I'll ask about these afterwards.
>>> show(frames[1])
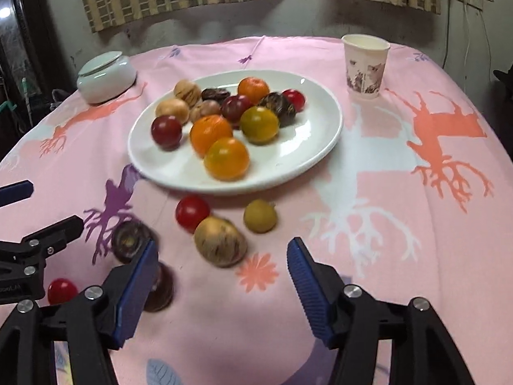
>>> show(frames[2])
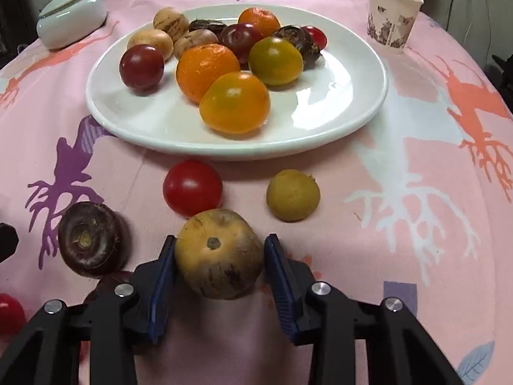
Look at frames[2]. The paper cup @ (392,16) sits seven inches from the camera.
